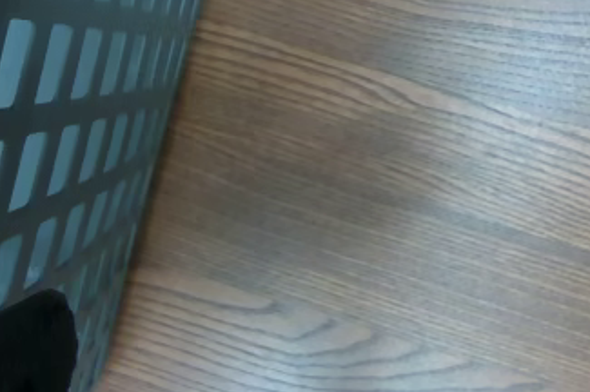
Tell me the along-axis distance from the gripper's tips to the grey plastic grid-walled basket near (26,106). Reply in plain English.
Ignoring sideways offset, the grey plastic grid-walled basket near (26,106) is ahead of the fingertips along the gripper's pointing direction by 9.0 centimetres.
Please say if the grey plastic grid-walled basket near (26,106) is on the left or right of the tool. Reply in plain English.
The lateral correction needed for the grey plastic grid-walled basket near (26,106) is to the left.
